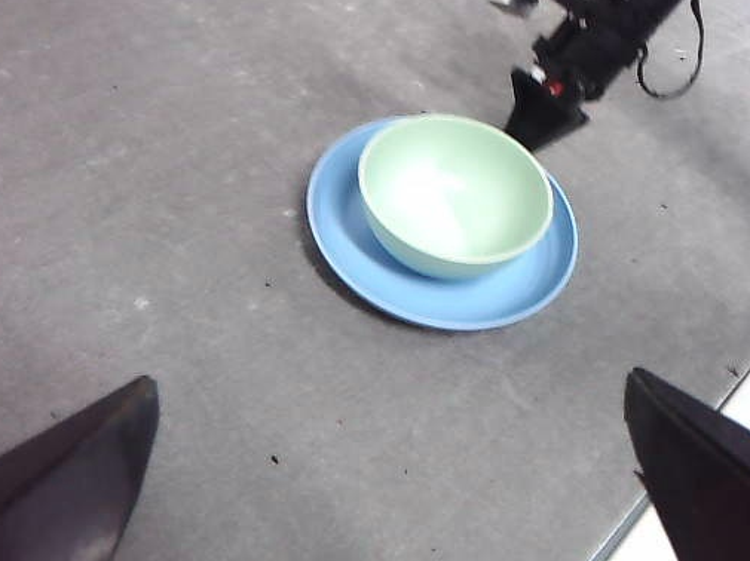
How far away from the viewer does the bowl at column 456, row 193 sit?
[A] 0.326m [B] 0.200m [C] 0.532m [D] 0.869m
C

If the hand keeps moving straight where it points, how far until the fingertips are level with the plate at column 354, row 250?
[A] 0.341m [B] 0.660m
A

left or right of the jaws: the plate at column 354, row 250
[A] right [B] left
B

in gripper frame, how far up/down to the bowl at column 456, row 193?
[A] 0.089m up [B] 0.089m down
B

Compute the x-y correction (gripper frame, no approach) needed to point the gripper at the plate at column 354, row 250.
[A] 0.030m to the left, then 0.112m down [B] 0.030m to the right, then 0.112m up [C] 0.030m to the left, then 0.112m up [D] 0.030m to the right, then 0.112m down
A

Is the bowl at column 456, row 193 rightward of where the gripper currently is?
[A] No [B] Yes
B

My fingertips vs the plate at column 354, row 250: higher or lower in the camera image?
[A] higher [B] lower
B

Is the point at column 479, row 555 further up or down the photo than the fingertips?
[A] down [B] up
A

